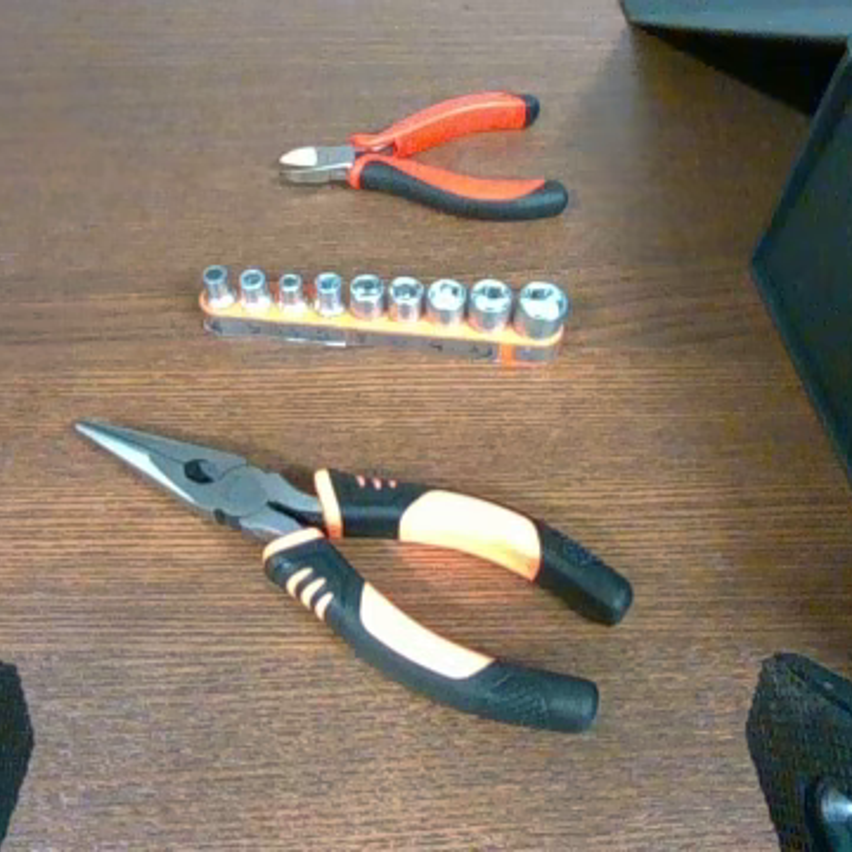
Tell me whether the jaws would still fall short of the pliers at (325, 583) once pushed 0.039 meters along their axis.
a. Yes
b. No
a

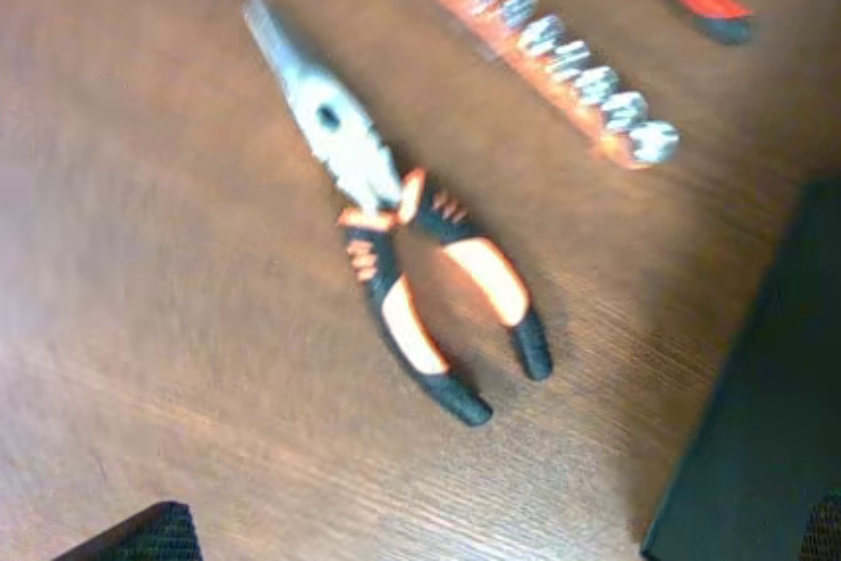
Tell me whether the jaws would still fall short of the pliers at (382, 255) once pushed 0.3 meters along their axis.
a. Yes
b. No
b

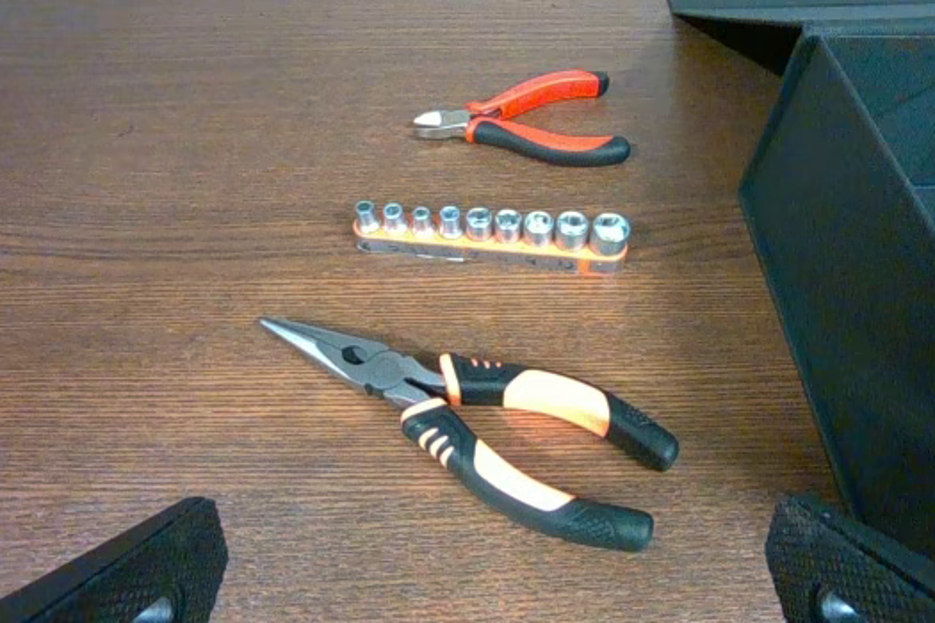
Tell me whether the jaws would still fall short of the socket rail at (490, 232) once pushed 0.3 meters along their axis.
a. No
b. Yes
a

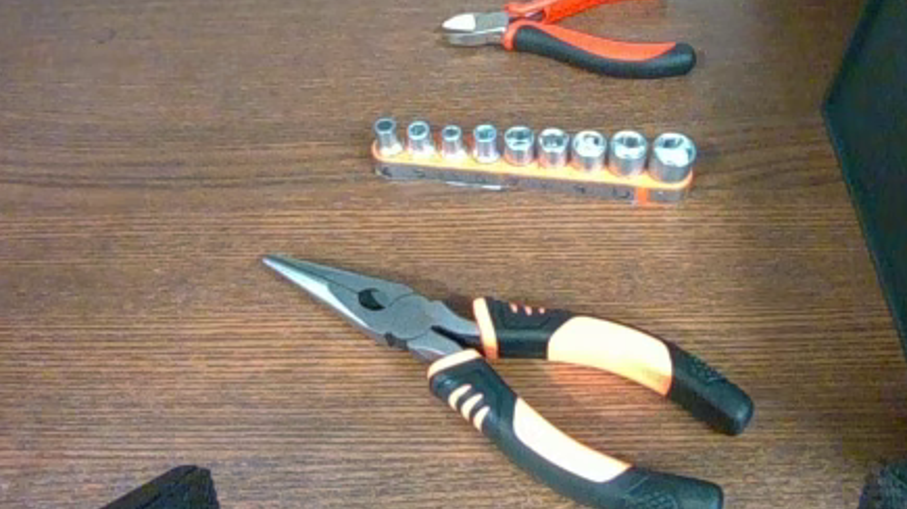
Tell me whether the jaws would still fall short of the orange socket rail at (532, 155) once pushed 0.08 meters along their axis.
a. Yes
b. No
a

